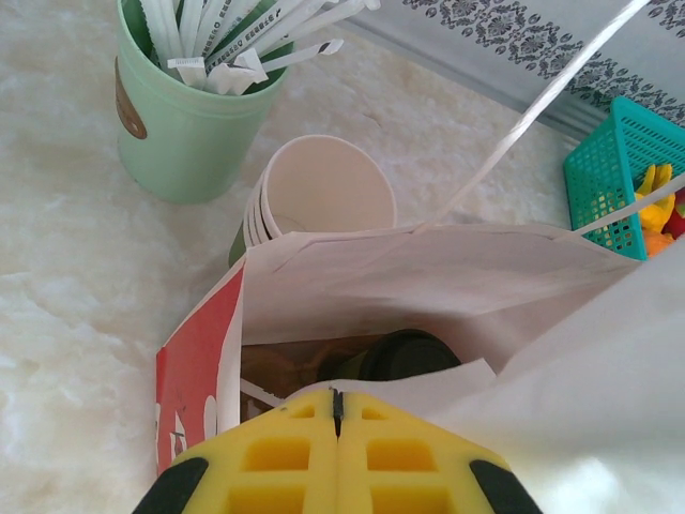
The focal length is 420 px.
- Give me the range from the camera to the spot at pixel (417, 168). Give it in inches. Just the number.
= 20.0
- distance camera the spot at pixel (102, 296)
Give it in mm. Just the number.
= 324
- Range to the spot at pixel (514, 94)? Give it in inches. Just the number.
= 25.4
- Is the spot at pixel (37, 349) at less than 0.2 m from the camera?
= Nope.
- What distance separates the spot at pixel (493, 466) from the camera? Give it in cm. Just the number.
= 6.2
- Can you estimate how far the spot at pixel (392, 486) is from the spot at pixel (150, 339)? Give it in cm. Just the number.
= 31.4
